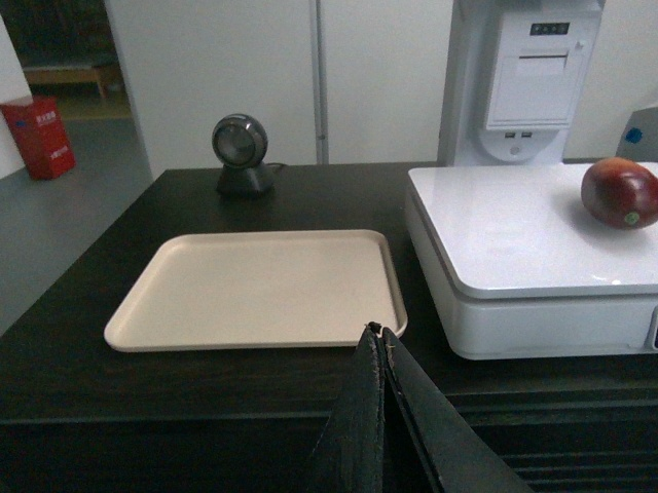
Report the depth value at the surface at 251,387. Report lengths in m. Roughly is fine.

About 0.36 m

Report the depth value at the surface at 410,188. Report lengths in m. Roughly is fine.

About 0.54 m

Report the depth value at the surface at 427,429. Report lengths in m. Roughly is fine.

About 0.07 m

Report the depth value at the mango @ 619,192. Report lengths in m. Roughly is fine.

About 0.38 m

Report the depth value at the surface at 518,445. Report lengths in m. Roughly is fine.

About 0.37 m

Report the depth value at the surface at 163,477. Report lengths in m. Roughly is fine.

About 0.37 m

